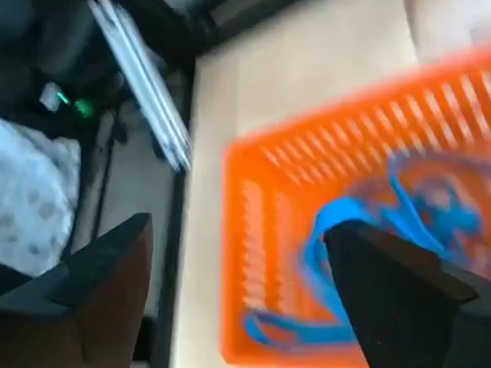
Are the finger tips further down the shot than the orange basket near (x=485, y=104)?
yes
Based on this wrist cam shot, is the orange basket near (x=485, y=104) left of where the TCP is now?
no
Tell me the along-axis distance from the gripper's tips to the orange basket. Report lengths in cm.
about 6.4 centimetres
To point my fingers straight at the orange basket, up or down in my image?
up
